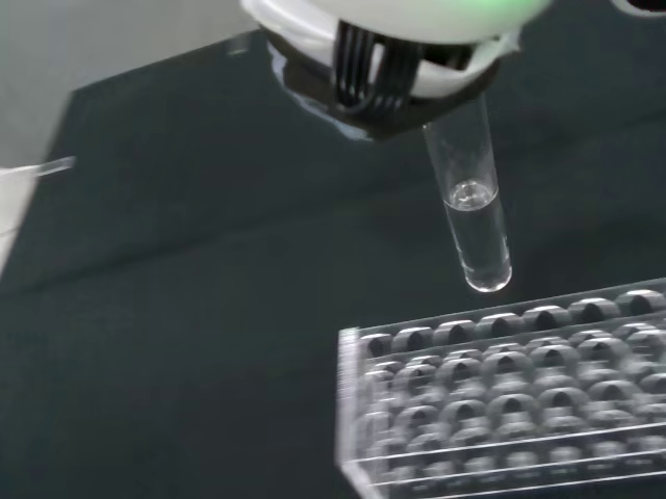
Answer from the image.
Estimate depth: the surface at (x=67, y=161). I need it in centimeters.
Roughly 72.1 centimeters.
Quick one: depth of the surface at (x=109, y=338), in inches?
I'd say 20.9 inches.
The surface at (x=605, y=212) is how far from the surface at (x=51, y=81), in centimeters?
Looks like 95.2 centimeters.
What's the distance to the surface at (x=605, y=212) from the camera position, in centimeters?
About 45.7 centimeters from the camera.
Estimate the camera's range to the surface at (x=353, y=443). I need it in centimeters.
Roughly 33.6 centimeters from the viewpoint.
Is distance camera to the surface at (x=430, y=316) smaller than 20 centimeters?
No.
